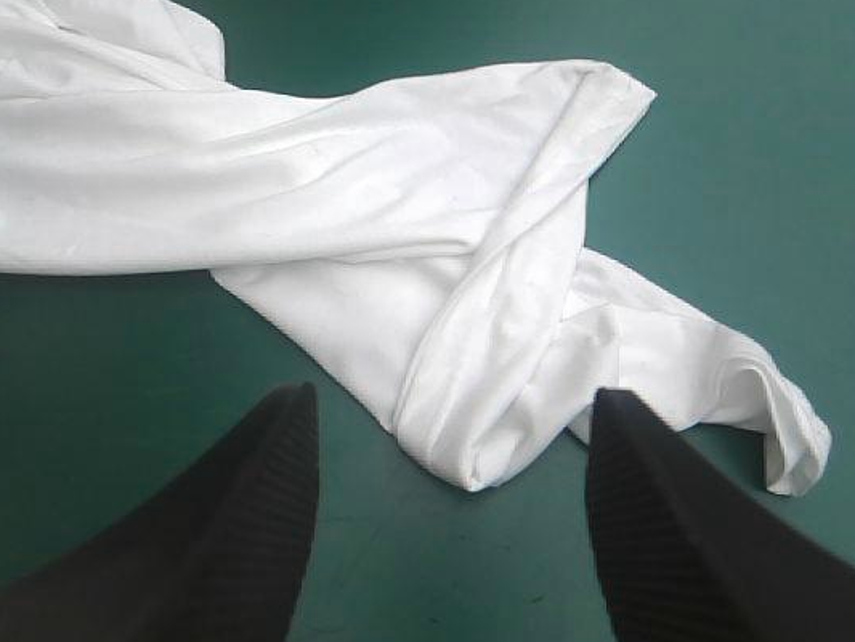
**Question:** Forward distance along the gripper's pointing direction, fingertips to the T-shirt at (332, 174)?
Options: 29 centimetres | 50 centimetres | 16 centimetres | 9 centimetres
**Answer:** 29 centimetres

**Question:** For this frame, decide whether the end effector is aligned with the T-shirt at (332, 174) to within 5 centimetres.
Options: No | Yes
**Answer:** No

